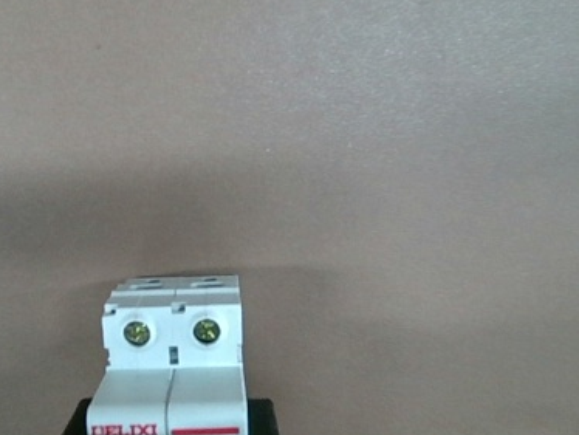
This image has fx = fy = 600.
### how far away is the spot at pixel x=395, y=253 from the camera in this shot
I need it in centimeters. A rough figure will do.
20cm

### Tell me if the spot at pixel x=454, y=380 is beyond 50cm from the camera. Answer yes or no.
no

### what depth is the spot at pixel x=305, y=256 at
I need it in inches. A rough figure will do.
8in

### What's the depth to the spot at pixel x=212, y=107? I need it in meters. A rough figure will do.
0.19m

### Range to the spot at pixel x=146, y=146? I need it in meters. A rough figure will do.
0.19m

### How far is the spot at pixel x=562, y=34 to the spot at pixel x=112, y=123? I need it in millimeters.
141mm

